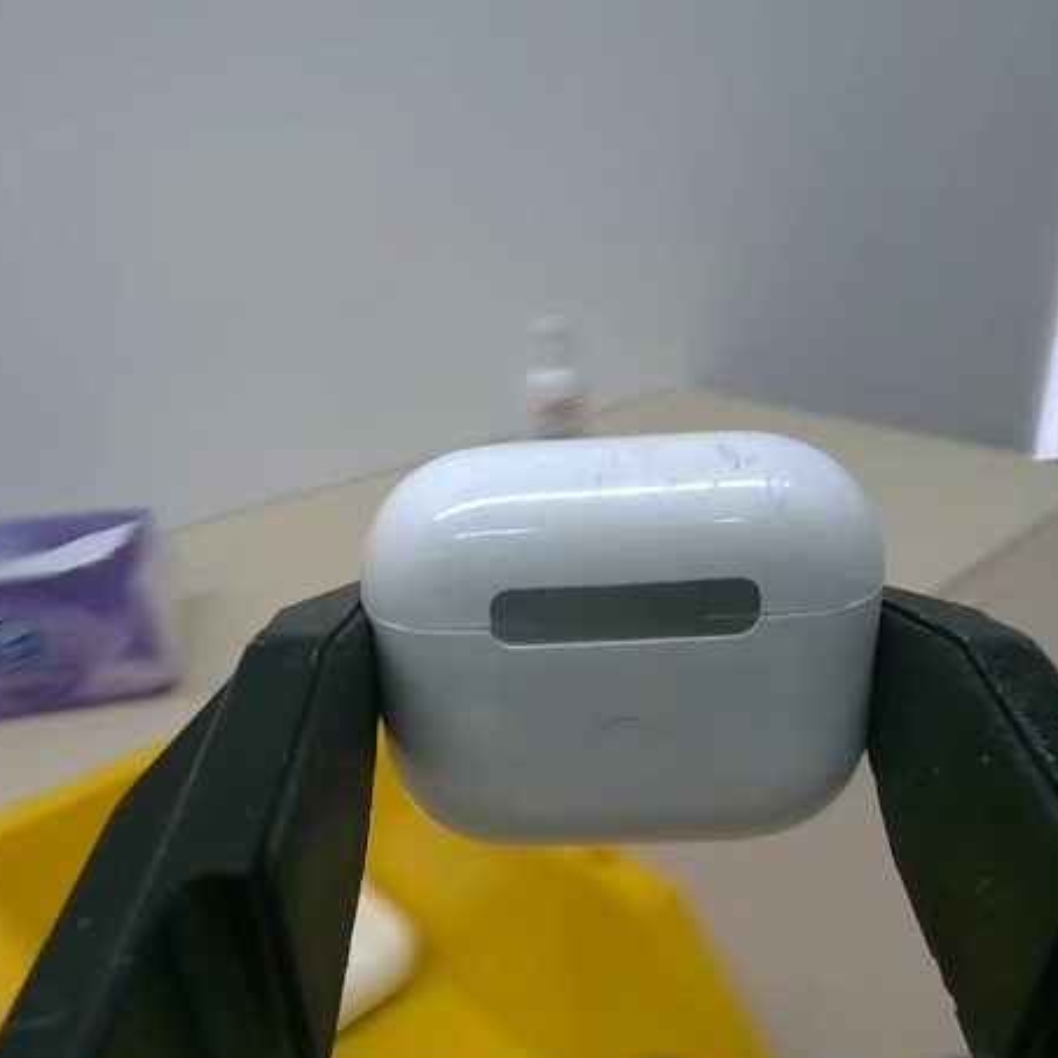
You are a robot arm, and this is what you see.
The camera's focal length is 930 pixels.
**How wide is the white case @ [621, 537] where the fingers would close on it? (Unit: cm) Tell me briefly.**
For the white case @ [621, 537], the width is 4.7 cm.

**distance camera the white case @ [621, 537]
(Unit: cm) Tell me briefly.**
Measured from the camera, the white case @ [621, 537] is 8.2 cm away.

